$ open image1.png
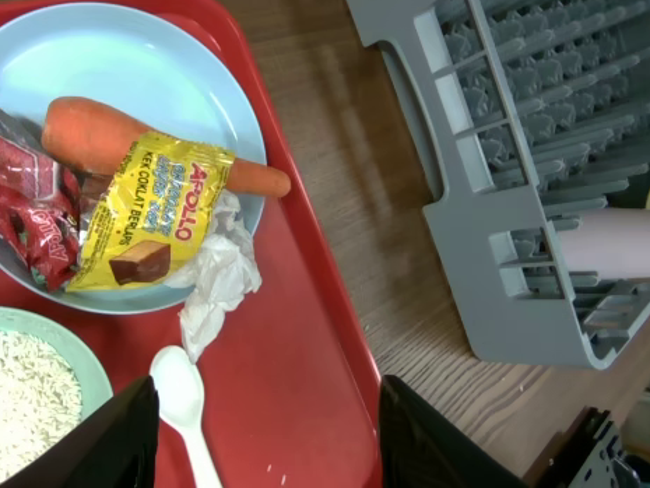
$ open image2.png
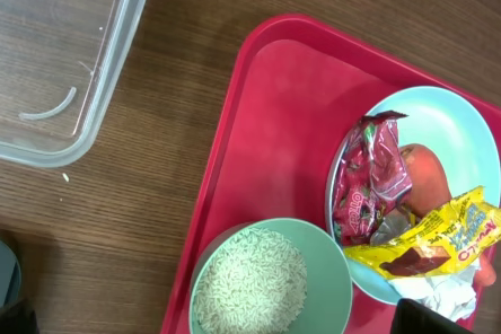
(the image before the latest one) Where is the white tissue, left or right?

left

